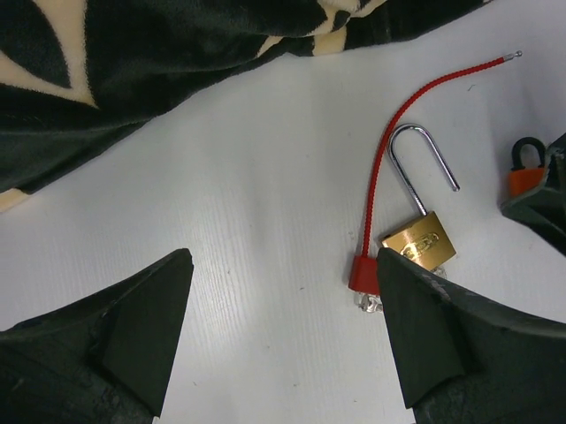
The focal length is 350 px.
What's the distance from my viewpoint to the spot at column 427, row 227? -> 0.305 m
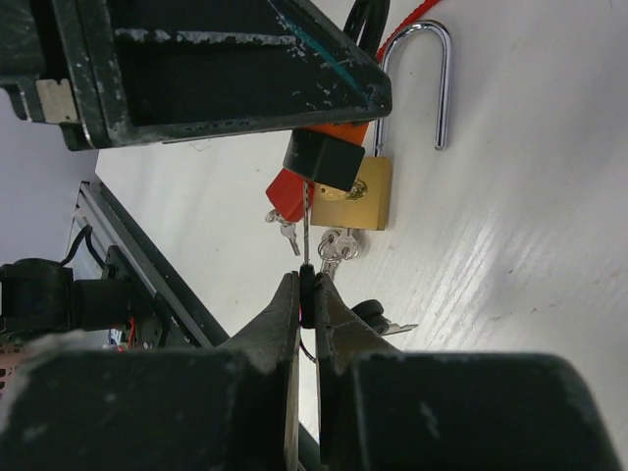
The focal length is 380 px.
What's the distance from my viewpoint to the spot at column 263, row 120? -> 0.107 m
